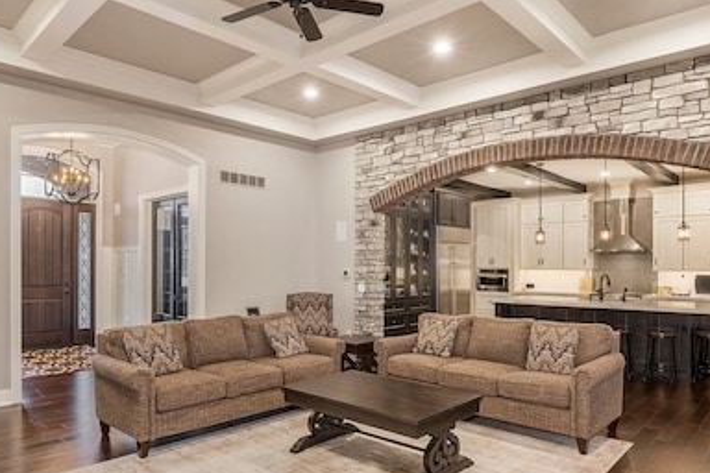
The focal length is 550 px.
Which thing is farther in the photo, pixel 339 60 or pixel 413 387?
pixel 339 60

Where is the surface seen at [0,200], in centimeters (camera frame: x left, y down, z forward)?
(337, -34, 526)

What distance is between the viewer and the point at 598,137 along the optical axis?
530 centimetres

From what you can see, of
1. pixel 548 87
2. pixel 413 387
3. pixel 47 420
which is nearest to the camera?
pixel 413 387

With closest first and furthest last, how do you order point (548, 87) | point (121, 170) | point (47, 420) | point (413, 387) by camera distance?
1. point (413, 387)
2. point (47, 420)
3. point (548, 87)
4. point (121, 170)

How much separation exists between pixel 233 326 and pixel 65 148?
5.67 meters

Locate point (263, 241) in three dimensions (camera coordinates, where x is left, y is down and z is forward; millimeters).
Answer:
(1242, 70, 7454)

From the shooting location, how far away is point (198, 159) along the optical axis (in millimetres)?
6771

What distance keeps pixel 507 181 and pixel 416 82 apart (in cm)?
387

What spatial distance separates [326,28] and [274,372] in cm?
298

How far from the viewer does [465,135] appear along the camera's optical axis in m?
6.45

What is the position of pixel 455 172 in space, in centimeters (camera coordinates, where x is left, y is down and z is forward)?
(-120, -75, 654)

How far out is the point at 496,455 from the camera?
3828mm

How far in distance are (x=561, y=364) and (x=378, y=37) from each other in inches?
121

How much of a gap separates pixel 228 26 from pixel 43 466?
11.6ft

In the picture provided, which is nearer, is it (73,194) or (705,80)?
(705,80)

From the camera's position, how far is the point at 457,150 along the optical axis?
21.3 feet

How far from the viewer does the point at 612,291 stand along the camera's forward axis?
949 cm

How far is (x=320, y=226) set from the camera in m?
8.12

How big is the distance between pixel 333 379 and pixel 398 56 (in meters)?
3.25

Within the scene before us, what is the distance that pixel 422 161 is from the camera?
685 cm

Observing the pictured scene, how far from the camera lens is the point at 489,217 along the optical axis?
1045 cm

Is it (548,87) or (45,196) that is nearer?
(548,87)
